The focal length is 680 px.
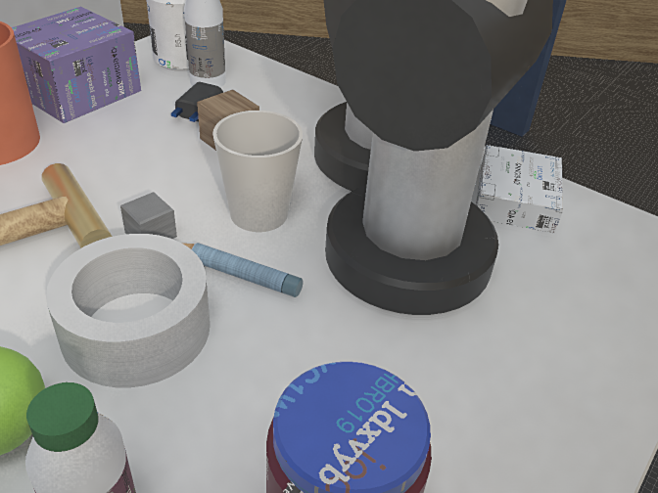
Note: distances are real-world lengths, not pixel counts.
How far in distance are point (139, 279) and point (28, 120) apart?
0.820 feet

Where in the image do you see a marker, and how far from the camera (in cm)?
[248, 270], 54.5 cm

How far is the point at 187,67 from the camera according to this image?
2.688 feet

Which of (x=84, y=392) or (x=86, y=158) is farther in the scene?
(x=86, y=158)

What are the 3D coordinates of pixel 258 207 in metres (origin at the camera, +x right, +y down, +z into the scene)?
(-0.061, -0.033, 0.582)

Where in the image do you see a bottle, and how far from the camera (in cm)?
[74,444], 31.4 cm

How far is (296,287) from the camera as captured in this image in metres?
0.535

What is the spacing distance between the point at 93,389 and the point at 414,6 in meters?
0.326

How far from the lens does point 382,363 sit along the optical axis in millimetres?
499

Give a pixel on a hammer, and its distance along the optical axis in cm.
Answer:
(3, 228), 55.7 cm

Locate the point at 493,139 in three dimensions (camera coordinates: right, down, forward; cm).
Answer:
(57.3, -37.5, 238.5)

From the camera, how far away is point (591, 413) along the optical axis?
47.7 centimetres

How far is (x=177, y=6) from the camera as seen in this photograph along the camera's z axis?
769 mm

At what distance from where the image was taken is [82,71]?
71.0 cm

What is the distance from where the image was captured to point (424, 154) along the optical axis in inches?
18.60

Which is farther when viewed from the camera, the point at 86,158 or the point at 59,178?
the point at 86,158

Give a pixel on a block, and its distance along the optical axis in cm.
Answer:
[149, 216], 56.1 cm

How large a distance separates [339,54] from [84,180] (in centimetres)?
32.3

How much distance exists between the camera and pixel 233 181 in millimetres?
567

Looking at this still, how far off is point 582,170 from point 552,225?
177.8cm
